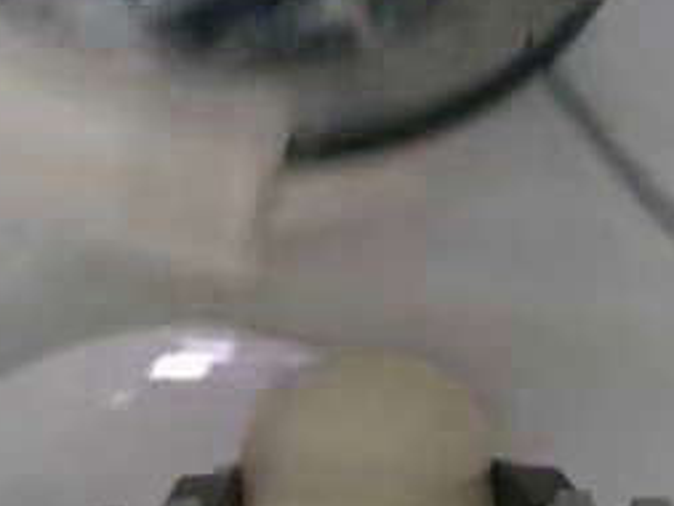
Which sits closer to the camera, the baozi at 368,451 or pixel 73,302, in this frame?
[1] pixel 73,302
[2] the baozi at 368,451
[2] the baozi at 368,451
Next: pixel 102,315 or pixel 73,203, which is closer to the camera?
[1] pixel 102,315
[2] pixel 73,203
[2] pixel 73,203
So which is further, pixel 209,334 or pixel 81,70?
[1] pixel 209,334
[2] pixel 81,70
[1] pixel 209,334
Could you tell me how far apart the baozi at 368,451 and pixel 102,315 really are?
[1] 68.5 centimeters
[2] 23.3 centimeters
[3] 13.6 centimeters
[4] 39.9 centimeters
[2] 23.3 centimeters
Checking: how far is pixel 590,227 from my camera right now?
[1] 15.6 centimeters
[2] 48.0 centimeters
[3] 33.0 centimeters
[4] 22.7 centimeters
[2] 48.0 centimeters
